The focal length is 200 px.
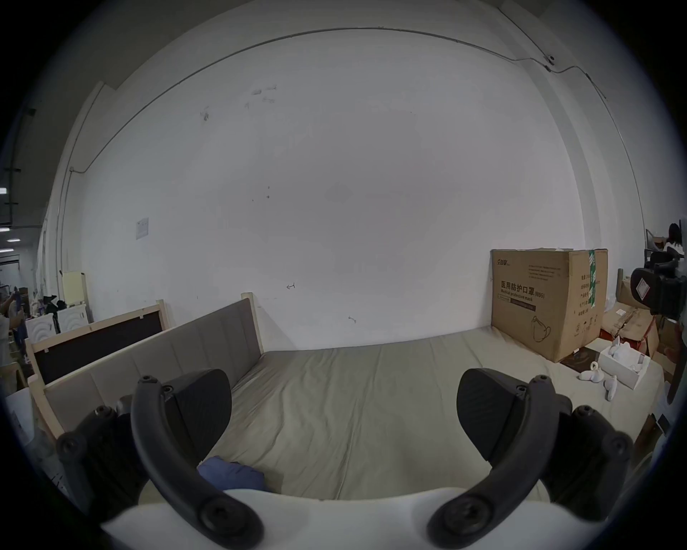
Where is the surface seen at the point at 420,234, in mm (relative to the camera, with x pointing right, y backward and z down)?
(439, -1091, -234)

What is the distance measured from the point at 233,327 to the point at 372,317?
75.7 centimetres

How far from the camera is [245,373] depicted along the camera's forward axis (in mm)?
895

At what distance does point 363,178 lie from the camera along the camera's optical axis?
3.518ft

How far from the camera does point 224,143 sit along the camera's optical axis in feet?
3.500

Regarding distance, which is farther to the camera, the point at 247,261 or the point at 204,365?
the point at 247,261

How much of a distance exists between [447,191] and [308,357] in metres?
1.262

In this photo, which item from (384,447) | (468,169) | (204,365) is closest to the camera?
(384,447)

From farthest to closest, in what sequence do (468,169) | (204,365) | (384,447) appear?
(468,169)
(204,365)
(384,447)

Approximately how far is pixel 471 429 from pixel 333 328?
1.131 m

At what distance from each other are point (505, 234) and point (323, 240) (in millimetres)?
1184

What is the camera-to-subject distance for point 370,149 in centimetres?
104.8

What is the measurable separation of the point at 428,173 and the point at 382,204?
0.354 m

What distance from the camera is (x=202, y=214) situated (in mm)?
1121

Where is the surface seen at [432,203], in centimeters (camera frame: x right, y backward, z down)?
(51.7, -106.6, -42.1)

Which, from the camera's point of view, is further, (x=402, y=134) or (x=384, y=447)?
(x=402, y=134)

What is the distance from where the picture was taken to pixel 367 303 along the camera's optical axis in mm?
1143

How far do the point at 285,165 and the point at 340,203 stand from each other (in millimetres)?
423

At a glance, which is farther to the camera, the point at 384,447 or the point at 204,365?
the point at 204,365

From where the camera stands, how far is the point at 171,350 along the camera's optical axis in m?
0.483

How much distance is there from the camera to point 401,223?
1.090m

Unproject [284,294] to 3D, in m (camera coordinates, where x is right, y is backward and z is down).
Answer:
(-0.349, -1.160, 0.111)

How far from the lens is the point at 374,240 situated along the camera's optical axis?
3.633 feet
